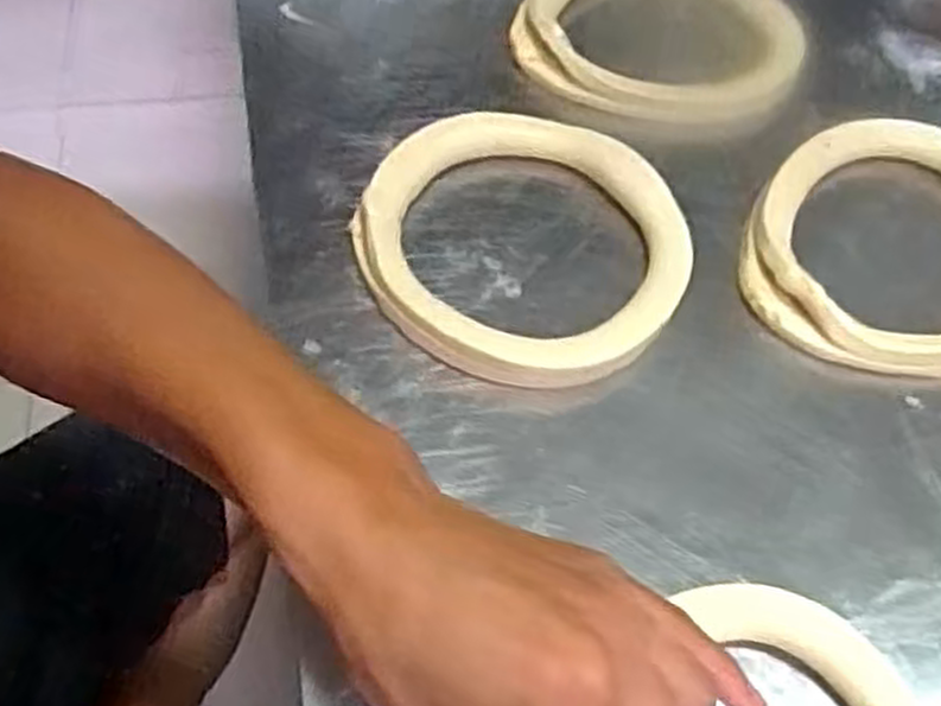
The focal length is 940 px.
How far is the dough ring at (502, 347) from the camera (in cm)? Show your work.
Edge pixels: (352, 250), (692, 250)
Real size: about 16.9 cm
Size in the image = 692 - 352 = 340 px
Distance = focal length * real size / size in the image = 940 * 16.9 / 340 = 46.7 cm
